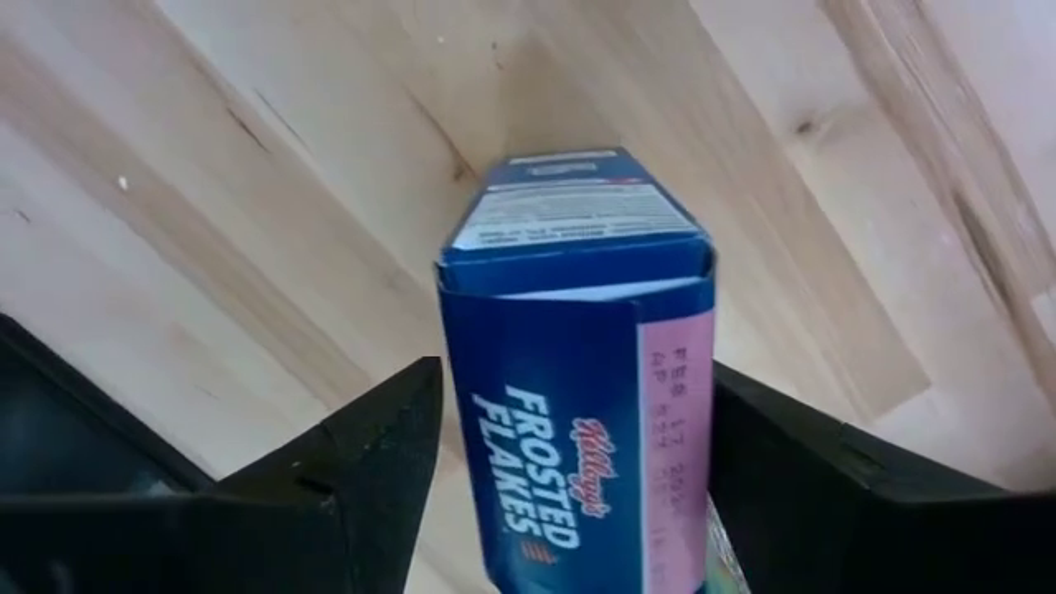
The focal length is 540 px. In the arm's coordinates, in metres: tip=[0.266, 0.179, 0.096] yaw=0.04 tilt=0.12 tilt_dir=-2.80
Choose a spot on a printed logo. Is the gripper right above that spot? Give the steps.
Printed logo: pixel (588, 434)
Where the gripper would land: (576, 385)
Error right in the picture ≈ 0.002 m
Error up in the picture ≈ 0.007 m, ignoring height (the point only appears below the landing spot because of the viewpoint)
Picture right, in the arm's axes = (cos(yaw), sin(yaw)) = (cos(0.04), sin(0.04)) = (0.999, 0.040)
Picture up, in the arm's axes = (-sin(yaw), cos(yaw)) = (-0.040, 0.999)
Move = error right × picture right + error up × picture up = 0.002 × (0.999, 0.040) + 0.007 × (-0.040, 0.999) = (0.002, 0.007) m
Goal = tip + move = (0.266, 0.179) + (0.002, 0.007) = (0.268, 0.186) m
Length of the move = √(0.002² + 0.007²) = 0.007 m
Lined up (within 0.02 m)? 0.007 < 0.02, so yes
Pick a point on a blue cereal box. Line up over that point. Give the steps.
Blue cereal box: pixel (578, 263)
Where the gripper would land: (576, 385)
Error right in the picture ≈ 0.000 m
Error up in the picture ≈ 0.033 m
Picture right, in the arm's axes = (cos(yaw), sin(yaw)) = (cos(0.04), sin(0.04)) = (0.999, 0.040)
Picture up, in the arm's axes = (-sin(yaw), cos(yaw)) = (-0.040, 0.999)
Move = error right × picture right + error up × picture up = 0.000 × (0.999, 0.040) + 0.033 × (-0.040, 0.999) = (-0.001, 0.033) m
Goal = tip + move = (0.266, 0.179) + (-0.001, 0.033) = (0.265, 0.212) m
Length of the move = √((-0.001)² + 0.033²) = 0.033 m
Lined up to begin with (within 0.02 m)? 0.033 ≥ 0.02, so no
